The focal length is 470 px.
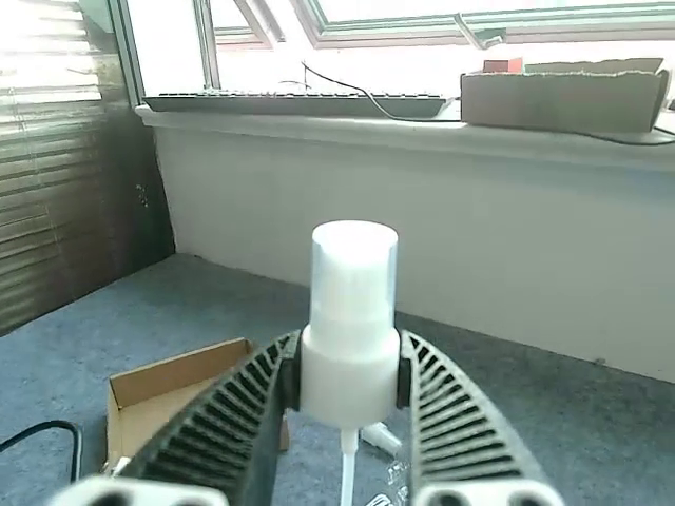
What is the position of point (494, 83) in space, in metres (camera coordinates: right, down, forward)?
(0.139, -0.163, 0.458)

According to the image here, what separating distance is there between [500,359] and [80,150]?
0.650 meters

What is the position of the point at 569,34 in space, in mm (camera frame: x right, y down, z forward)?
(360, -359, 781)

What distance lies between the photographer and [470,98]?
18.83 inches

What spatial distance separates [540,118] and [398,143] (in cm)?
15.2

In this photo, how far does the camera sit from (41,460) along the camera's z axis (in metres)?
0.458

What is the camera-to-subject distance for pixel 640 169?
1.408ft

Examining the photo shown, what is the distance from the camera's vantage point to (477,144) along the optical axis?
49.0 cm

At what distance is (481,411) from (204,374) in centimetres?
50.8

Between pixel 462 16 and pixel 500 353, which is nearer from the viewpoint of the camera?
pixel 500 353

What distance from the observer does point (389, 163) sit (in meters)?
0.580

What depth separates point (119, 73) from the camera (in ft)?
2.356

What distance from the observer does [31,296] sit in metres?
0.687

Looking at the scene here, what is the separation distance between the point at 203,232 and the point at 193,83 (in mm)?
255

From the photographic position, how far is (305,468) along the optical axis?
1.445 ft

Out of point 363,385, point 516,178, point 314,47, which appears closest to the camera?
point 363,385

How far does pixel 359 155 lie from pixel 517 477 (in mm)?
541

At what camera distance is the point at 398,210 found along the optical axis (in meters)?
0.602

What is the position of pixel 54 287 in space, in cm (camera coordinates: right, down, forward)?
(-44.0, 5.1, 71.2)

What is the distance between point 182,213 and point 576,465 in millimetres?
685

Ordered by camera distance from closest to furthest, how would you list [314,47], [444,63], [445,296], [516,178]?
1. [516,178]
2. [445,296]
3. [444,63]
4. [314,47]

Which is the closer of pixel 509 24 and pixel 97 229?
pixel 97 229

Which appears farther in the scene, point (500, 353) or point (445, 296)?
point (445, 296)
